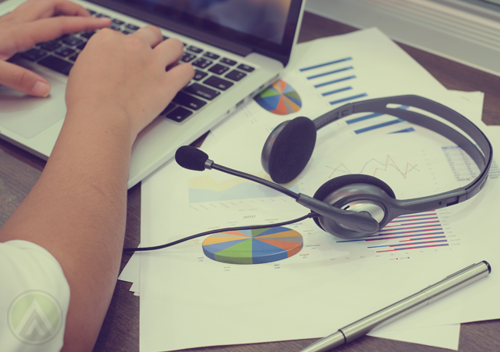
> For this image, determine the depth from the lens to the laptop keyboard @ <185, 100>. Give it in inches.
19.7in
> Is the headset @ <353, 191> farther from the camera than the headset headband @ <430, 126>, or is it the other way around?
the headset headband
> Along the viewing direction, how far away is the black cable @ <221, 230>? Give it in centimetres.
40.2cm
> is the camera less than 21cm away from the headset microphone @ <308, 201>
nope
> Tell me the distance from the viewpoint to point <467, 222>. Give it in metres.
0.414m
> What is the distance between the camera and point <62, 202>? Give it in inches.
14.3in
